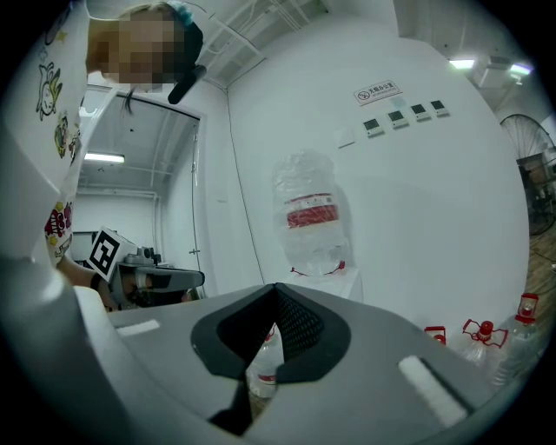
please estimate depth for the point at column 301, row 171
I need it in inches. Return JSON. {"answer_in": 16.6}
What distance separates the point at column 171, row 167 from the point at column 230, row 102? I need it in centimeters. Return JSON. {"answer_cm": 262.6}
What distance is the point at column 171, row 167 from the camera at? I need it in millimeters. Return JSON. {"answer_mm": 2715}
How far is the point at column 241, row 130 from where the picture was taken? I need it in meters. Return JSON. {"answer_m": 1.036}
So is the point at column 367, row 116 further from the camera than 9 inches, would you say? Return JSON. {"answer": true}
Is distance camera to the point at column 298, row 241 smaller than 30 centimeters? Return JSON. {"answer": false}
